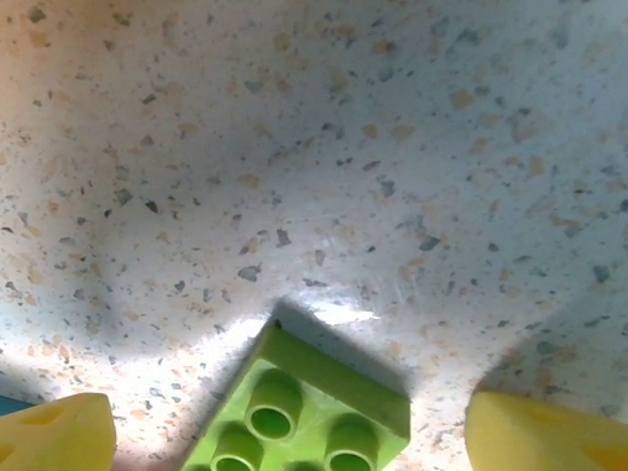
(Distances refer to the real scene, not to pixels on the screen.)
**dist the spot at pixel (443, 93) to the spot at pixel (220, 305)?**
5.4 centimetres.

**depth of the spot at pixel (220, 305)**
9.2 centimetres.

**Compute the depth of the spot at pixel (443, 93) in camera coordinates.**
7.0 centimetres.

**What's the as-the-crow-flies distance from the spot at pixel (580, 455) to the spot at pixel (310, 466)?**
4.7 centimetres.

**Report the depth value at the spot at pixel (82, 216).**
8.9 centimetres.

